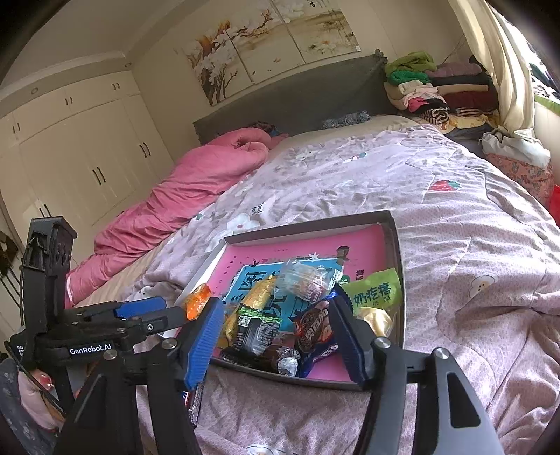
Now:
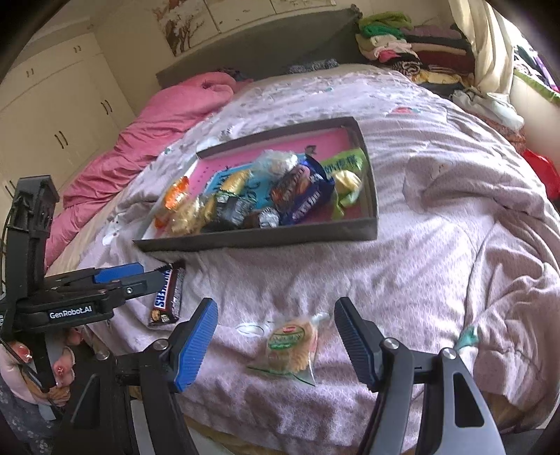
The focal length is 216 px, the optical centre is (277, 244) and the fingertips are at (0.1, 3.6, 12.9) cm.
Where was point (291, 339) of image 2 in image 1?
out of view
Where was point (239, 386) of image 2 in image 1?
out of view
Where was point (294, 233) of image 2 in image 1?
[311, 383]
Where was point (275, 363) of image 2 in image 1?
out of view
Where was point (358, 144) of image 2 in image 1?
[394, 248]
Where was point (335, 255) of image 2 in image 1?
[348, 407]
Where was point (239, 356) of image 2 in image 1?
out of view
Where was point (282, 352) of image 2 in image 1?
out of view
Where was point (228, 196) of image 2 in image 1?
[250, 318]
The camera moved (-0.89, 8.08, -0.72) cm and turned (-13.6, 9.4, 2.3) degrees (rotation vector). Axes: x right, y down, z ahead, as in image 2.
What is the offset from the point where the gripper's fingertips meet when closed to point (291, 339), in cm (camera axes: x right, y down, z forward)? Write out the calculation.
In image 1: out of view, so can't triangulate
Estimated depth: about 13.0 cm
Right of the camera: about 0.9 cm
Down from the camera: about 6.1 cm
Offset = (right, down, depth) - fingertips = (0.9, 6.1, 13.0) - (0.1, 3.6, 12.9) = (0.8, 2.5, 0.1) cm
Between the fingers? no
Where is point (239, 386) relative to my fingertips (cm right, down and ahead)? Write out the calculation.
In image 1: out of view, so can't triangulate
Estimated depth: about 12.4 cm
Right of the camera: about -2.6 cm
Down from the camera: about 9.8 cm
Offset = (right, down, depth) - fingertips = (-2.6, 9.8, 12.4) - (0.1, 3.6, 12.9) = (-2.7, 6.2, -0.5) cm
Between the fingers? no
